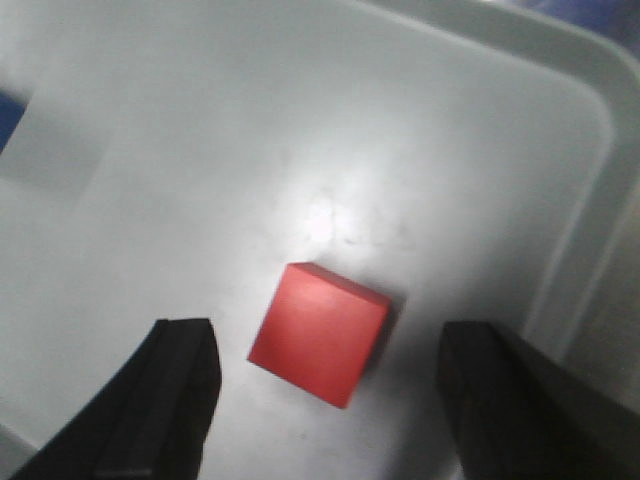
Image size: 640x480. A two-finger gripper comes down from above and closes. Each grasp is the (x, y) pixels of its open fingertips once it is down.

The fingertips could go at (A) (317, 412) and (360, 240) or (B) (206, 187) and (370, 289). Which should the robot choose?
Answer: A

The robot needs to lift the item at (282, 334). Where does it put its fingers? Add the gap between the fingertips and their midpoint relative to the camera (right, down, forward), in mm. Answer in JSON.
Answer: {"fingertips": [[267, 291], [407, 360]], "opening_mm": 61, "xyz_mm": [5, 40, 192]}

